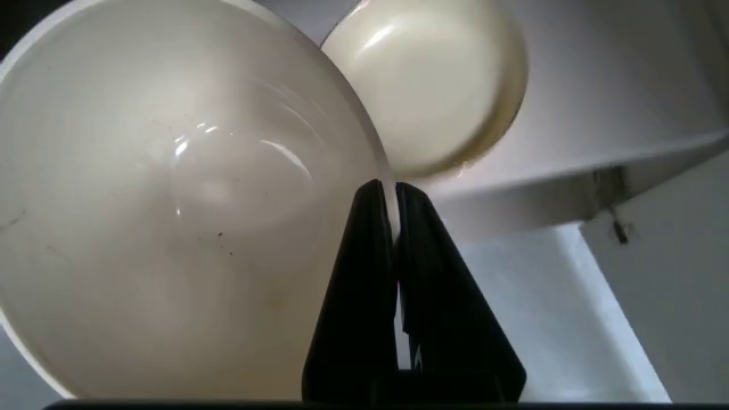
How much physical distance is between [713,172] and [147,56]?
1.054 feet

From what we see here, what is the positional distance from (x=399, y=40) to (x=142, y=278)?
0.804ft

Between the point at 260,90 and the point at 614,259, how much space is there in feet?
1.461

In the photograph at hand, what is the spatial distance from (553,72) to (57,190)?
292mm

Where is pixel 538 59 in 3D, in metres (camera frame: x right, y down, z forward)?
(0.125, -0.103, 0.266)

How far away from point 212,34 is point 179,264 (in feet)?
0.355

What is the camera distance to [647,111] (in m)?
0.238

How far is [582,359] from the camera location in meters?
0.549

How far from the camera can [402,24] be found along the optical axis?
30.0cm

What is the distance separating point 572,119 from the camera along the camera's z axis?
0.825 ft

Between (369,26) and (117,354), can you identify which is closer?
(117,354)

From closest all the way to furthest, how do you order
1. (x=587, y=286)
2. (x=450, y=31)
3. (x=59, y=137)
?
(x=59, y=137) → (x=450, y=31) → (x=587, y=286)

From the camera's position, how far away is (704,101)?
0.747 ft

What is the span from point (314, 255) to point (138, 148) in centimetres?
9.3

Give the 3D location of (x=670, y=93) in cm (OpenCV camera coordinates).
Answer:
(19.4, -7.0, 23.5)

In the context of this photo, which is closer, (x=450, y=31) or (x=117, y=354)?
(x=117, y=354)

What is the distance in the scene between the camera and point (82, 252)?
0.161 metres

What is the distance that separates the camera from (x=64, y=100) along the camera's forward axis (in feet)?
0.462

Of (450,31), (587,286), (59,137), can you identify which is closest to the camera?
(59,137)

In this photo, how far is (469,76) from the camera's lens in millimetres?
279

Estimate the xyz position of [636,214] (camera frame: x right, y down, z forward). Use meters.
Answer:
(0.255, 0.009, 0.347)

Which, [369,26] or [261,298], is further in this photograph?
[369,26]

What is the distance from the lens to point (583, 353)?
1.803 ft
